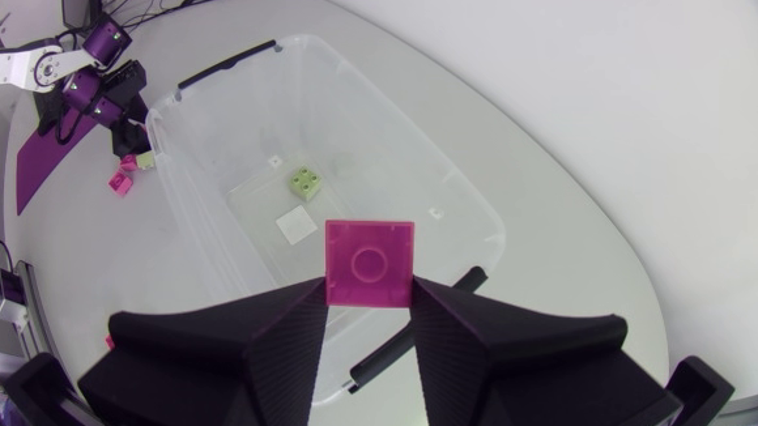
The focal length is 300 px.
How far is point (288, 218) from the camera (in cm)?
36.7
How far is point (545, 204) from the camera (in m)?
0.434
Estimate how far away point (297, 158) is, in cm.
40.5
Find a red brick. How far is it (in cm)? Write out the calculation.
Pixel: (367, 262)
Opposite edges: (326, 263), (412, 263)
Span in pixels = 412 - 326 = 86 px
Physical span ≈ 3.0 cm
Distance = focal length * physical span / span in pixels = 300 * 3.0 / 86 = 10.5 cm
